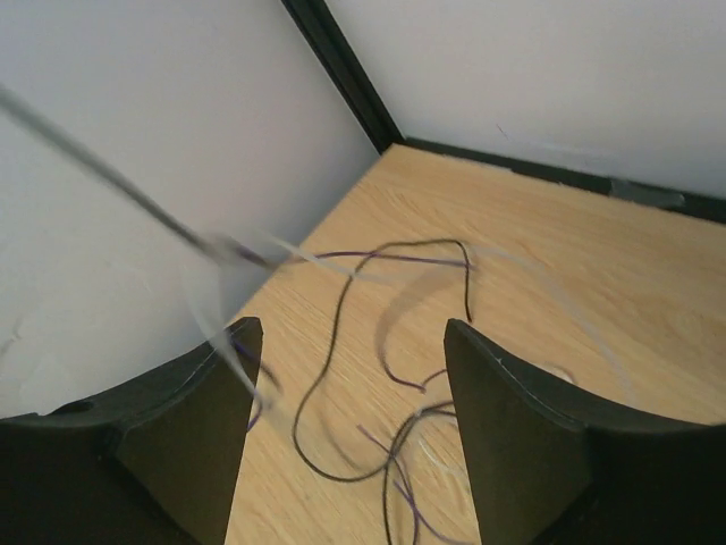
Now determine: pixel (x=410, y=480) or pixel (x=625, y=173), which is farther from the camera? Pixel (x=625, y=173)
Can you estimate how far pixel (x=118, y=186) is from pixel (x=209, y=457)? 42.9 cm
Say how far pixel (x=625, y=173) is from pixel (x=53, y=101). 50.1 cm
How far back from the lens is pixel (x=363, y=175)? 60.9 cm
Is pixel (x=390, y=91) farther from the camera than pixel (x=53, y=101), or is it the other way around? Pixel (x=390, y=91)
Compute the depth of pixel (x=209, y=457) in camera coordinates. 10.1 cm
